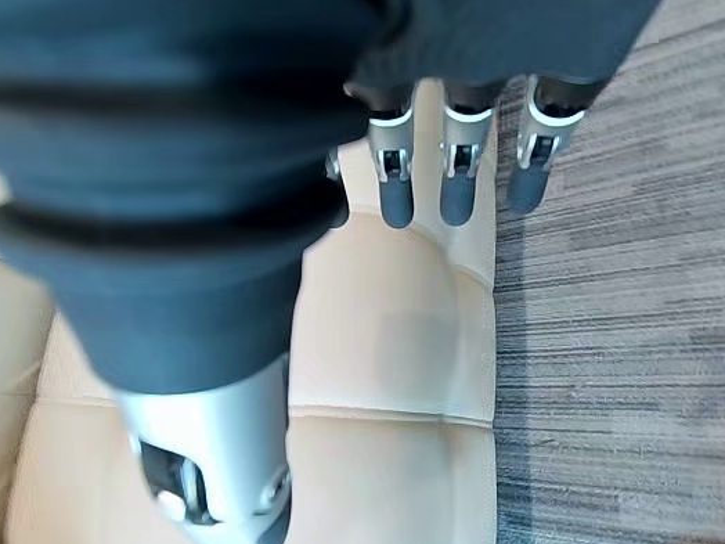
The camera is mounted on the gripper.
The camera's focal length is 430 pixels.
[INFO] the surface at [572, 62] depth from viewpoint: 8 cm.
[INFO] camera-to-surface at [241, 514] distance: 9 cm.
[INFO] the surface at [617, 53]/the surface at [681, 40] farther from lens: The surface at [681, 40].
[INFO] Distance (the surface at [617, 53], the surface at [313, 410]): 31 cm.
[INFO] the surface at [313, 410] z distance from camera: 35 cm.
[INFO] the surface at [685, 461]-the surface at [69, 67] closer to camera: The surface at [69, 67].
[INFO] the surface at [572, 62] → the surface at [685, 461] length: 64 cm.
